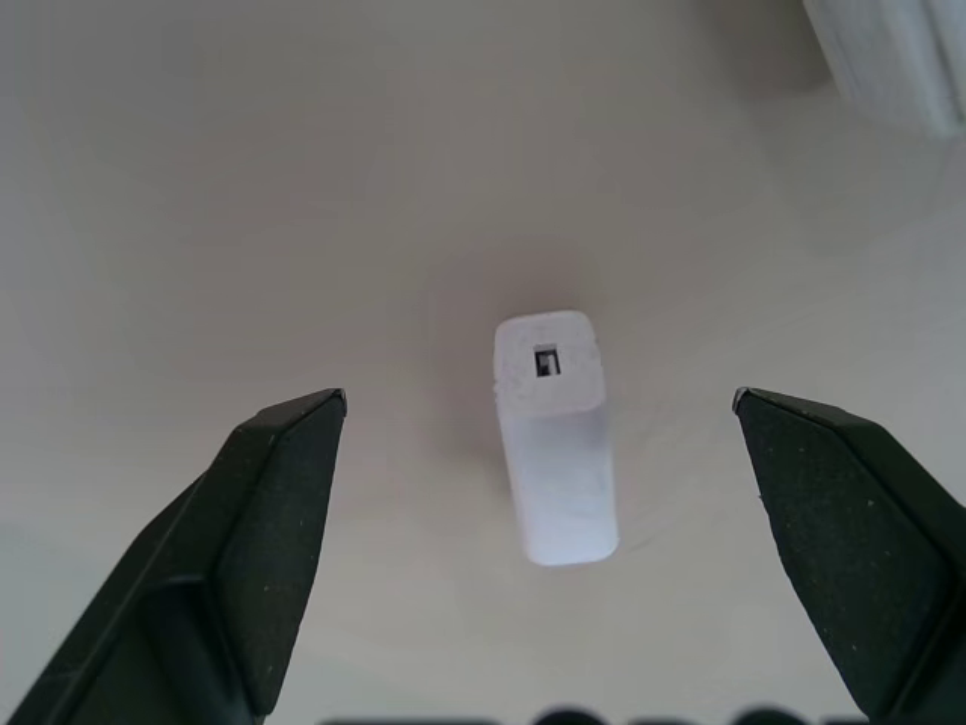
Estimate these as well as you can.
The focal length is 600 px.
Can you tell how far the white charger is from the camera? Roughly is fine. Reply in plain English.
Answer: Around 11 cm.
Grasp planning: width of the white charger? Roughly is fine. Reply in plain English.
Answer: Just about 2 cm.
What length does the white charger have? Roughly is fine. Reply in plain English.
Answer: I'd say 5 cm.
